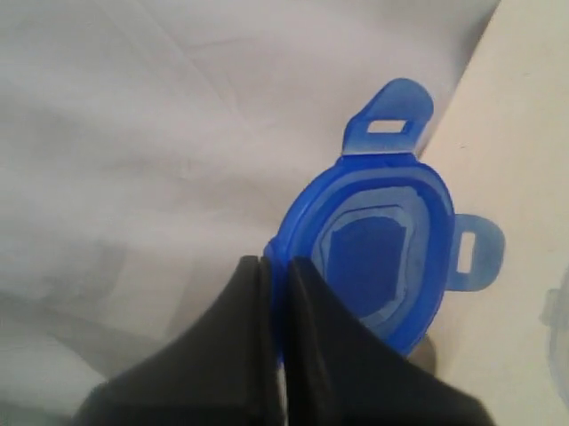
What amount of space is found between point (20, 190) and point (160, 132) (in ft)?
0.49

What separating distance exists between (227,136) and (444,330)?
0.30 metres

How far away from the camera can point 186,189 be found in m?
0.49

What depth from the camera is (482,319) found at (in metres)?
0.40

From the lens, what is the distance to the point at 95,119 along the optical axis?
1.457ft

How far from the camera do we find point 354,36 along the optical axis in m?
0.48

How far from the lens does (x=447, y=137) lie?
0.52m

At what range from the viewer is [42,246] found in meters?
0.46

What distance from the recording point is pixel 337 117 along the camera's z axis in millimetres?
508

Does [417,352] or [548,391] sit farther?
[417,352]

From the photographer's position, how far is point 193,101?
462 mm

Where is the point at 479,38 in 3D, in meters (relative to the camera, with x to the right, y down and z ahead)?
(0.232, -0.183, 0.521)

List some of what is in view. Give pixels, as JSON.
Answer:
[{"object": "blue lid", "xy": [383, 240]}]

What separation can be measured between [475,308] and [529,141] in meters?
0.16

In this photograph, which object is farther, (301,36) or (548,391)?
(301,36)

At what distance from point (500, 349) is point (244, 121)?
1.079 feet

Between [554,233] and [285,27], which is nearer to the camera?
[554,233]

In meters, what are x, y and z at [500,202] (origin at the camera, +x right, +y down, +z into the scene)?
(0.208, 0.009, 0.422)
